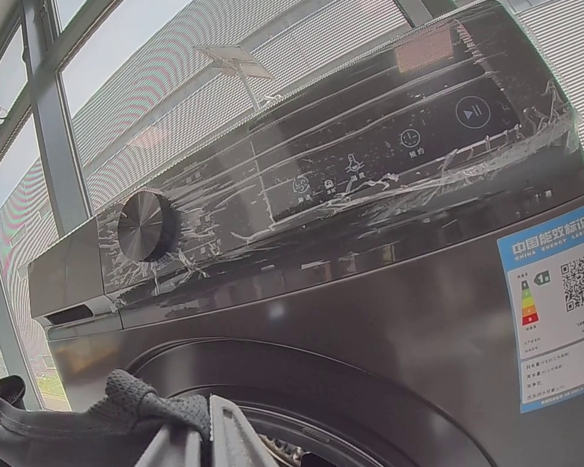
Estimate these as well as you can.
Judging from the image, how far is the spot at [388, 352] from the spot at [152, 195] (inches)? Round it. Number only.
8
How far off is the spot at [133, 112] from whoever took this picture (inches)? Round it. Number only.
44
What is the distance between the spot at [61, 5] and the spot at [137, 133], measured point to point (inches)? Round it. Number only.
44
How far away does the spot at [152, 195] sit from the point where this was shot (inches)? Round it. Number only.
9
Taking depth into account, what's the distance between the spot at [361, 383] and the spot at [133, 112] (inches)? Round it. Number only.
51
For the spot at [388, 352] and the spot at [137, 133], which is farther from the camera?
spot at [137, 133]
